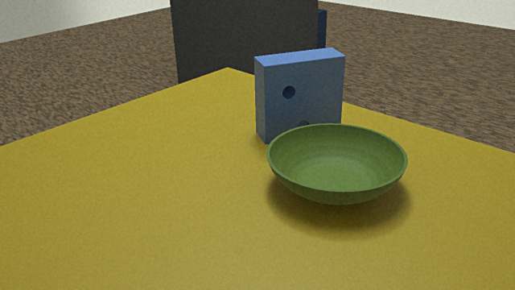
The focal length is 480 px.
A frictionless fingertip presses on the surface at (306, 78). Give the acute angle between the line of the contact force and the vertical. 90°
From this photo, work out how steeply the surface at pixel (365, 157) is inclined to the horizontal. 41°
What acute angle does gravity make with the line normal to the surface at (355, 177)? 0°
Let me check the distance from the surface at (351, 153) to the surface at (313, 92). 8.3 cm
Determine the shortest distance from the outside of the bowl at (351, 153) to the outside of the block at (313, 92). 3.6 cm
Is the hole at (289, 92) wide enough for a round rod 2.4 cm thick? No
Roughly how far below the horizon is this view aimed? 28°
